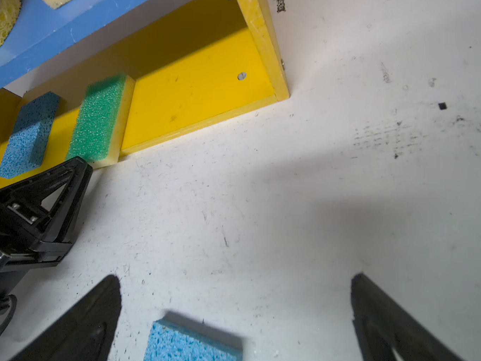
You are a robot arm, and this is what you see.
Question: Seen by the camera, which item is not farther right, the blue sponge at x=24, y=152 or the bright green sponge at x=106, y=104?
Answer: the blue sponge

Question: For someone facing the camera, would it be right to tell them the bright green sponge at x=106, y=104 is on their left compared to the blue sponge at x=24, y=152?
Answer: yes

